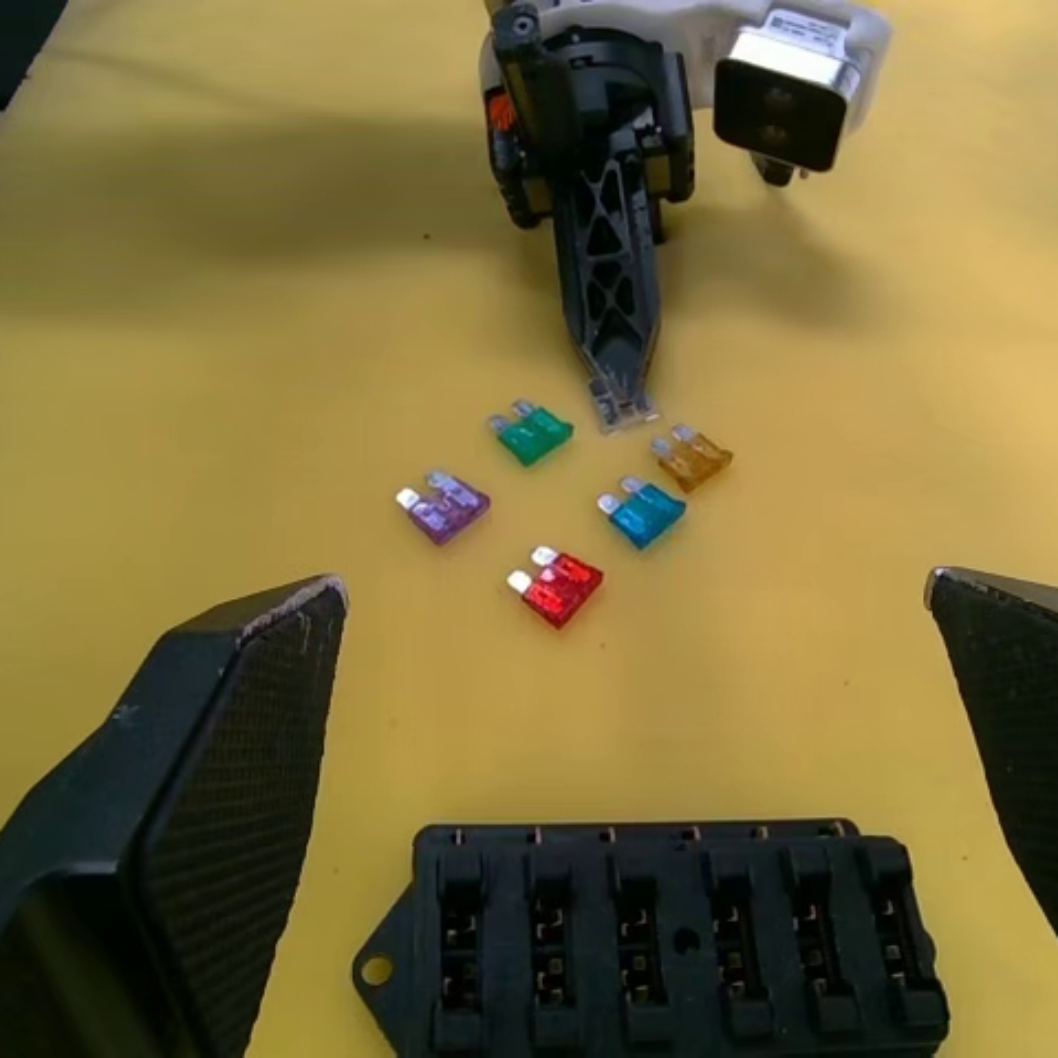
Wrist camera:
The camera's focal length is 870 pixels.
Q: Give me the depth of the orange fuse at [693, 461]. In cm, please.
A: 23.4 cm
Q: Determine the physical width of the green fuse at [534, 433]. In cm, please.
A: 1.7 cm
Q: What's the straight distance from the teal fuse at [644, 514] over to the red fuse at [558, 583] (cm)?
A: 3.0 cm
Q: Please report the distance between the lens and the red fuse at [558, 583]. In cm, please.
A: 20.9 cm
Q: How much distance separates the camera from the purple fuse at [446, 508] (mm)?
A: 222 mm
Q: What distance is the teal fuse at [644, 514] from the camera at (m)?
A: 0.222 m
